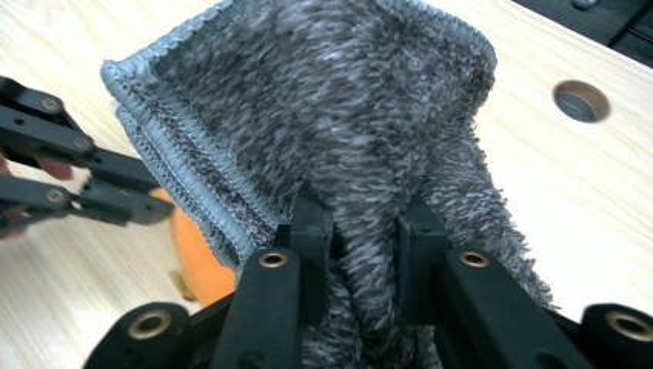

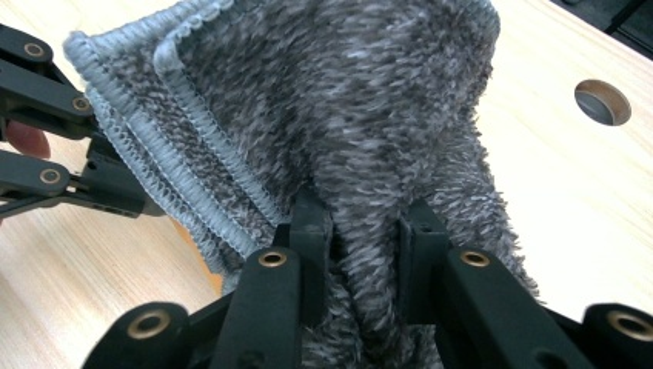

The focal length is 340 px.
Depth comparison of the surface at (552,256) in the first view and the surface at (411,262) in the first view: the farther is the surface at (552,256) in the first view.
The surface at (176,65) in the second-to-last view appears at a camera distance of 8.8cm.
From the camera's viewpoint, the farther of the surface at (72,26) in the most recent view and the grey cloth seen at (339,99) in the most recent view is the surface at (72,26) in the most recent view.
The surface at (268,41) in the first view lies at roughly 8.8cm from the camera.
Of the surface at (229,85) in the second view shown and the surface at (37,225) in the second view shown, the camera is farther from the surface at (37,225) in the second view shown.
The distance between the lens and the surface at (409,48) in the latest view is 8.0cm.
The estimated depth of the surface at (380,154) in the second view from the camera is 8.2cm.
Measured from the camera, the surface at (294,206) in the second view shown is 8.5cm away.
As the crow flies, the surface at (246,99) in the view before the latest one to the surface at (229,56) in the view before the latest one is 1.2cm.
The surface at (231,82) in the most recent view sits 8.1cm from the camera.
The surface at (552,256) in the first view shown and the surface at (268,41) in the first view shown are 25.5cm apart.
